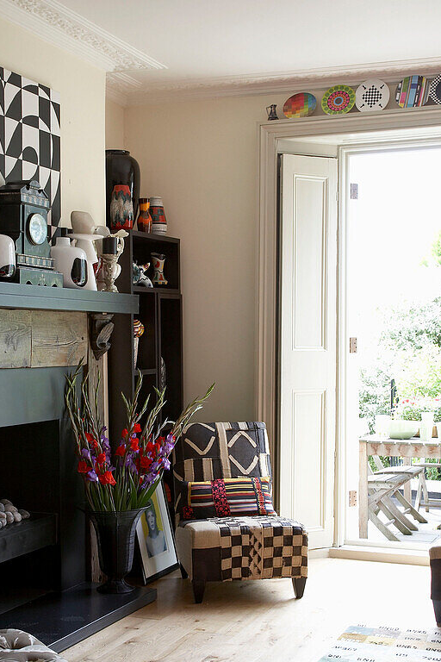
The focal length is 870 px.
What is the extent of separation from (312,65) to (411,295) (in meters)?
2.30

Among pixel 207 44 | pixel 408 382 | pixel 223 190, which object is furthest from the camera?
pixel 408 382

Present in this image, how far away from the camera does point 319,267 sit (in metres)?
5.20

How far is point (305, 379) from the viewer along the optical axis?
5.13 m

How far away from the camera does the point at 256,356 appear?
518cm

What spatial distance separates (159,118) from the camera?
17.7 ft

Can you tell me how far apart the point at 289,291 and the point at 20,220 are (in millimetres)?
1948

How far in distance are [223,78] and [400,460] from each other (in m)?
2.95

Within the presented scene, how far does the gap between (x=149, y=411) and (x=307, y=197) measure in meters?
1.57

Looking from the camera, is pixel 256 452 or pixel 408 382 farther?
pixel 408 382

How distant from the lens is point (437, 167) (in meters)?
5.90

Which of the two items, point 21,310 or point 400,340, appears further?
point 400,340

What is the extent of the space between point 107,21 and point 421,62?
5.71ft

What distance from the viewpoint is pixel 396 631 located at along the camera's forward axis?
3766 mm

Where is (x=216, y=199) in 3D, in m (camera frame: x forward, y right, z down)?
(5.31, -0.02, -0.80)

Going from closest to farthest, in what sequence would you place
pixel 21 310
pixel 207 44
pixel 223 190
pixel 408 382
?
pixel 21 310, pixel 207 44, pixel 223 190, pixel 408 382

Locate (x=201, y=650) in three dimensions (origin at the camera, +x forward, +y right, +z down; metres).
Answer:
(3.55, -0.08, 1.32)

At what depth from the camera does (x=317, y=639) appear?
367 cm

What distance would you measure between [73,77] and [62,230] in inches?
32.5

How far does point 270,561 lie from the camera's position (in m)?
4.16

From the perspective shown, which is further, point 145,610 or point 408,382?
point 408,382

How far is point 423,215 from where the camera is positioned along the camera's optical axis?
20.1ft

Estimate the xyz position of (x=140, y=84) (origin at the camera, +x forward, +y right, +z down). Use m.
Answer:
(5.21, -0.48, -1.47)
